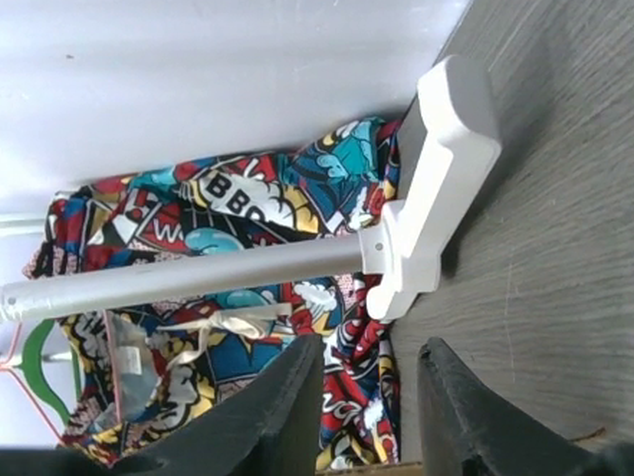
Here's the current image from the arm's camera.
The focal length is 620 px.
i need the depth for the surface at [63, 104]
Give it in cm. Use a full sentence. The surface at [63, 104] lies at roughly 50.2 cm from the camera.
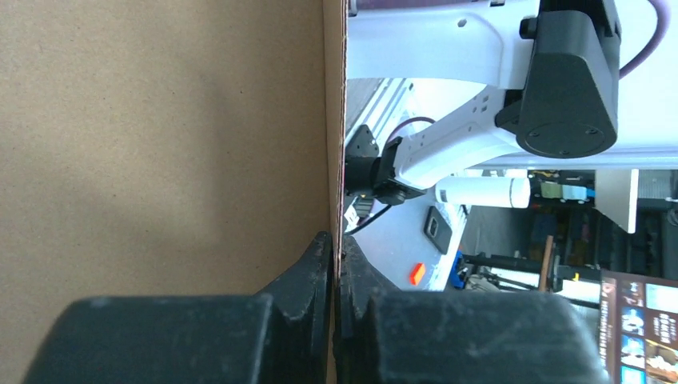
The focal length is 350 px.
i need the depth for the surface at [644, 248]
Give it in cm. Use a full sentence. The surface at [644, 248] lies at roughly 477.6 cm from the camera.
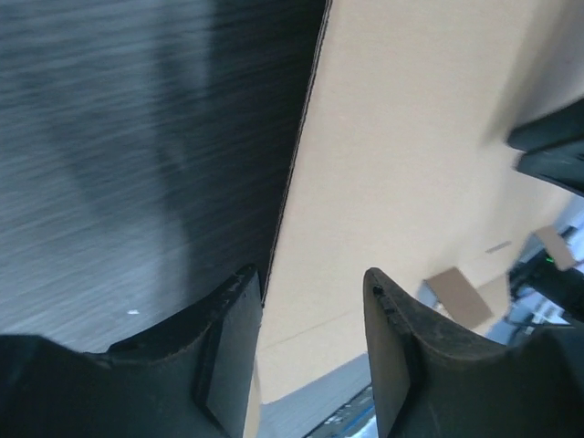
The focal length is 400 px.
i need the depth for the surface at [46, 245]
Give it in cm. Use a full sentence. The surface at [46, 245] lies at roughly 13.2 cm from the camera.
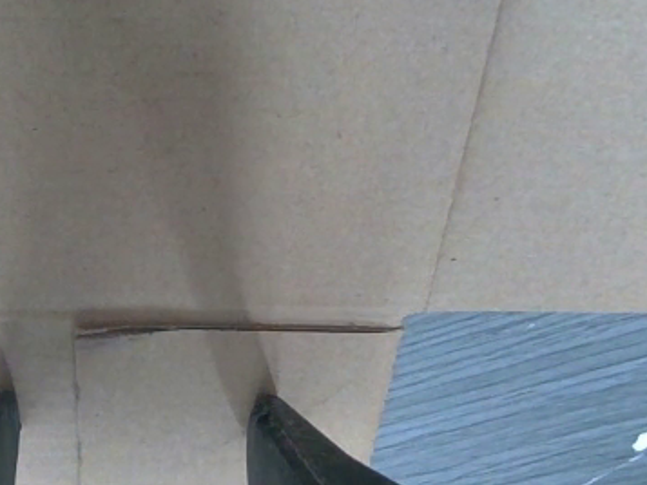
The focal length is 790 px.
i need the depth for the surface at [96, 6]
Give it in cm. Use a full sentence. The surface at [96, 6] lies at roughly 10.4 cm from the camera.
